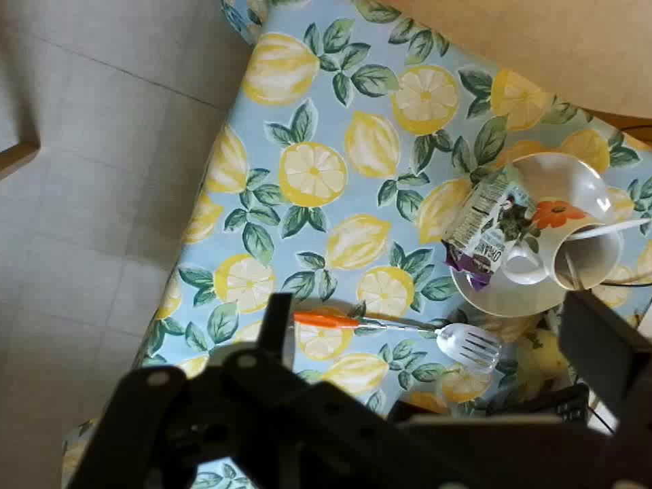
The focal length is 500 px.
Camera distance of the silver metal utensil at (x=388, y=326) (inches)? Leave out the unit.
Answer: 25.8
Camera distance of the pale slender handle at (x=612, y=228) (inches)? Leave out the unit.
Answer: 20.7
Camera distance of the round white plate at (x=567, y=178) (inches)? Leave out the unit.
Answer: 23.4
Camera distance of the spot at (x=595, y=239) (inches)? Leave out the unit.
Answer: 22.6
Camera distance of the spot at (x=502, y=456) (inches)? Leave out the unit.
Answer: 3.4
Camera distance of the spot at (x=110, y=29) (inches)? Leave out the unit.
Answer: 46.1
